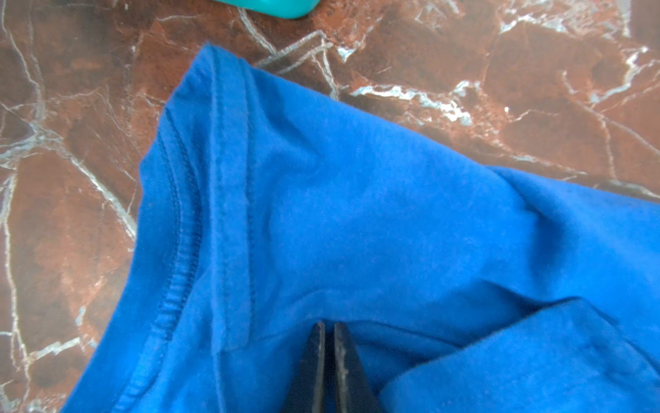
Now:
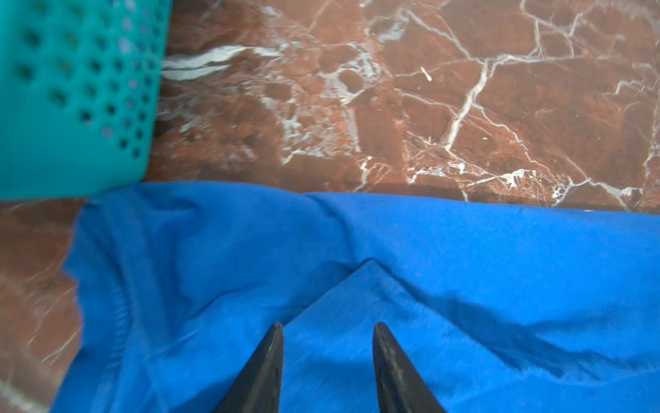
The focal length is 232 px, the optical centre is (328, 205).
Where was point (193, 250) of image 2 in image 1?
moved
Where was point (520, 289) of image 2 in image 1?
out of view
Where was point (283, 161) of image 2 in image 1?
[502, 27]
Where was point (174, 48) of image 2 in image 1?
out of view
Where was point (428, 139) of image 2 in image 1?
out of view
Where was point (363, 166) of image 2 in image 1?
[631, 60]
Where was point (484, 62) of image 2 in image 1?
out of view
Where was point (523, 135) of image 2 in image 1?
out of view
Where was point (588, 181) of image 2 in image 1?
out of view
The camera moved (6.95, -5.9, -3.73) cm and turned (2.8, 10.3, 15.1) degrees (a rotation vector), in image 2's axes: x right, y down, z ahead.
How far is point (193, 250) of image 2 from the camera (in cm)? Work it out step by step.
Same point in image 1: it moved, so can't triangulate
Estimated depth ≈ 12.2 cm
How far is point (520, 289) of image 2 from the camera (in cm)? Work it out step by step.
Same point in image 1: out of view, so can't triangulate
Estimated depth ≈ 15.3 cm
